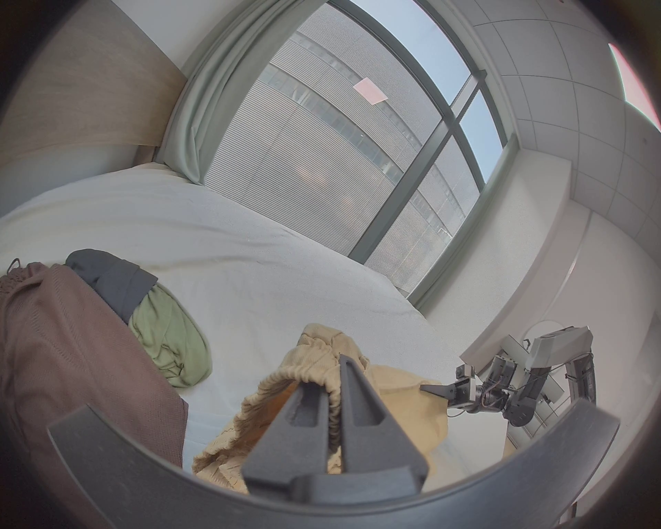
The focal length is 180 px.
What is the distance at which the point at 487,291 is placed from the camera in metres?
1.478

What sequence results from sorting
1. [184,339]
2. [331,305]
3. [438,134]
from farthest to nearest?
[438,134] > [331,305] > [184,339]

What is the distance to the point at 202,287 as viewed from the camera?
0.304 metres

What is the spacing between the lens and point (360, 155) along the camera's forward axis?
116.8 centimetres

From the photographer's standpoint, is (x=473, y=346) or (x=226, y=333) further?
(x=473, y=346)

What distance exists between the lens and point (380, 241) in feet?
4.948

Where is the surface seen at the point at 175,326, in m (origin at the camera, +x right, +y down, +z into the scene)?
(-0.204, 0.081, 0.183)

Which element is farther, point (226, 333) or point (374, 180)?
point (374, 180)

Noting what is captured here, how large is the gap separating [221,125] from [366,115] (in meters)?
0.950

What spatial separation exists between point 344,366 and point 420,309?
2215mm

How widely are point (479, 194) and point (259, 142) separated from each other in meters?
2.385

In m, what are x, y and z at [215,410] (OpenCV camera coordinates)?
(-0.141, 0.179, 0.157)

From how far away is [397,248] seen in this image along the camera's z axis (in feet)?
5.299

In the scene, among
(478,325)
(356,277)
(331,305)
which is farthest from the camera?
(478,325)

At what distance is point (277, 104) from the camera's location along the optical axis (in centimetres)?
80.8

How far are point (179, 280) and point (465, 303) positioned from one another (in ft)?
7.354

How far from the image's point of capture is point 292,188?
1121mm

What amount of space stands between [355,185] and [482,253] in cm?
161.3

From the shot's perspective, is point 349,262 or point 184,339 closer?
point 184,339

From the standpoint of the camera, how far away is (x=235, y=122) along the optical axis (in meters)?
0.774

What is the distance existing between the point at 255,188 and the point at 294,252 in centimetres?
58.2

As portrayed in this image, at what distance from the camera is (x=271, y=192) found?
1.079 meters

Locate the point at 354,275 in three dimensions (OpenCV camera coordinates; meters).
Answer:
(0.143, 0.060, 1.060)
